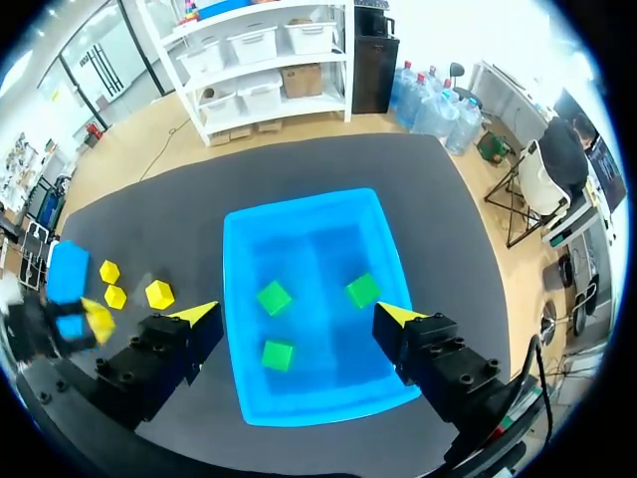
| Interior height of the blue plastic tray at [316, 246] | 2.7 inches |
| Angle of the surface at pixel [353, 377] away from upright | 88 deg |
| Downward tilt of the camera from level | 68 deg |
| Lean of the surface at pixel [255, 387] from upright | 2 deg |
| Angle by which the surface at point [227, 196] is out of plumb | 90 deg |
